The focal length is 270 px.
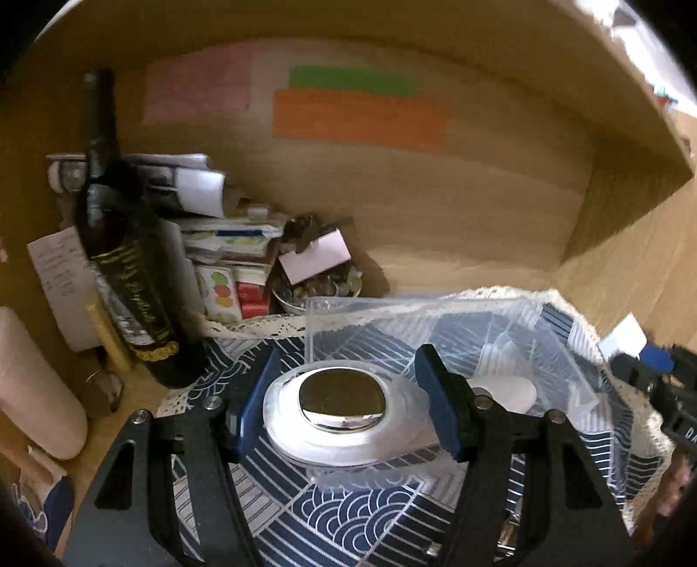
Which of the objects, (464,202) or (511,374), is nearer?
(511,374)

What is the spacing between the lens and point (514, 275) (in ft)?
1.368

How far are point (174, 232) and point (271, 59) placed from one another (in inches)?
8.51

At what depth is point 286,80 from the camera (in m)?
0.231

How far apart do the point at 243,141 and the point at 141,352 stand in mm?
250

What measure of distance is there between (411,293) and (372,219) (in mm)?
143

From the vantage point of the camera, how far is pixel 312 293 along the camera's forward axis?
0.952 feet

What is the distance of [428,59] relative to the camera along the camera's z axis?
0.222m

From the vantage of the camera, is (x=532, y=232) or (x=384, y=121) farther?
(x=532, y=232)

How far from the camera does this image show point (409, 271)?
393 millimetres

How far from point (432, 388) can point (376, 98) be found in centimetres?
29.7

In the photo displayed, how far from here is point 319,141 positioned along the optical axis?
0.278m

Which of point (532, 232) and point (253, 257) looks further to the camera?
point (532, 232)

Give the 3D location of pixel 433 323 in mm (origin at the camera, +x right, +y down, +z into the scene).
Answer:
(110, 53, 330)

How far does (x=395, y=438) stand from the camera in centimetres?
8.7

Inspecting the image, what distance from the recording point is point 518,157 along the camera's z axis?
11.64 inches

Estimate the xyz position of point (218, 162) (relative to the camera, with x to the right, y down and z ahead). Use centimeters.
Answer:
(-15.7, -14.5, 27.5)

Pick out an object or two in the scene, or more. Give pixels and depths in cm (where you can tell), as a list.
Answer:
- patterned cloth [331, 515]
- orange note [357, 116]: 26.5 cm
- clear plastic box [501, 319]
- dark bottle [122, 244]: 13.4 cm
